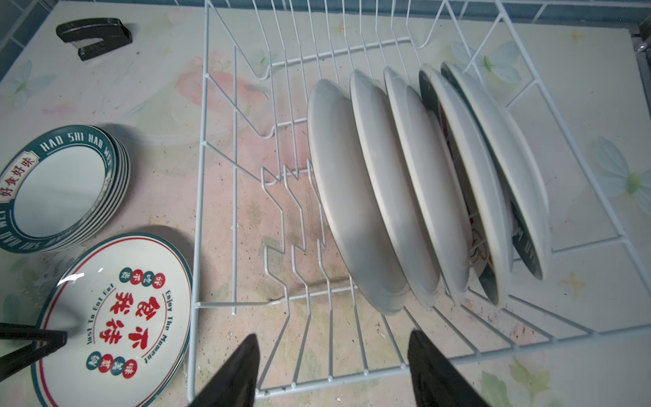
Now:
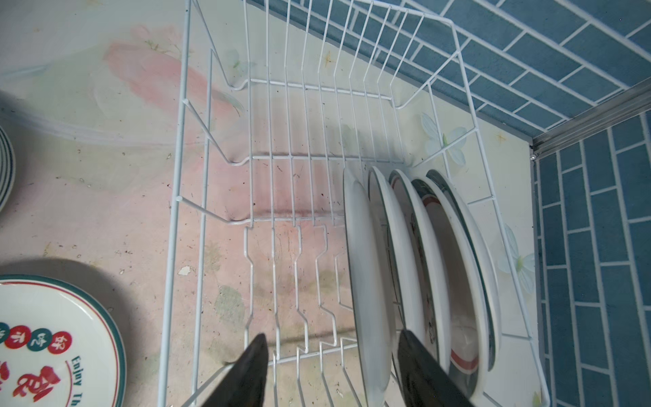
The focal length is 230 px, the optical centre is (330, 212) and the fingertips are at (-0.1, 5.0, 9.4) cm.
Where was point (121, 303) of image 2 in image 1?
[194, 254]
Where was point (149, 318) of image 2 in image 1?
[212, 264]
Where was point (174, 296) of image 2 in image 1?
[228, 246]
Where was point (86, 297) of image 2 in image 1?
[170, 245]
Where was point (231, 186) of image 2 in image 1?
[265, 155]
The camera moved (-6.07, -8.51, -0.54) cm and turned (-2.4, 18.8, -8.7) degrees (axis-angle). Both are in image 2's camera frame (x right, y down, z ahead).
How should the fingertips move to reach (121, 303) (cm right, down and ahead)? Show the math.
Same point in image 1: (194, 254)
Lens distortion: small
With the camera's turn undone = (194, 254) rotated by (2.4, -18.8, 8.7) degrees = (57, 221)
Parallax in y = 221 - 303 = -82 px
Pixels from centre = 221 - 212 = 9 px
Depth = (focal length * move down - pixels from centre * move ahead) / parallax = (230 * (-8.51) - 9 * (-0.54)) / (-82) = (-1957.3 - (-4.86)) / (-82) = -1952.44 / (-82) = 23.8 cm
Right of the camera ≈ -21.9 cm
Down from the camera ≈ 8.8 cm
From the fingertips = (right, down, depth) - fingertips = (-21.9, 8.8, 23.8) - (-0.1, 5.0, 9.4) = (-21.8, 3.8, 14.4) cm
If I closed now, would that point be between the fingertips? no
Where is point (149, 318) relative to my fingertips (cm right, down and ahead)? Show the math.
Same point in image 1: (212, 264)
Lens distortion: small
With the camera's turn undone = (212, 264) rotated by (2.4, -18.8, 8.7) degrees = (85, 237)
Parallax in y = 237 - 318 = -81 px
Pixels from centre = 237 - 212 = 25 px
Depth = (focal length * move down - pixels from centre * move ahead) / parallax = (230 * (-8.51) - 25 * (-0.54)) / (-81) = (-1957.3 - (-13.5)) / (-81) = -1943.8 / (-81) = 24.0 cm
Right of the camera ≈ -19.1 cm
Down from the camera ≈ 10.4 cm
From the fingertips = (right, down, depth) - fingertips = (-19.1, 10.4, 24.0) - (-0.1, 5.0, 9.4) = (-19.0, 5.4, 14.6) cm
If I closed now, would that point be between the fingertips? no
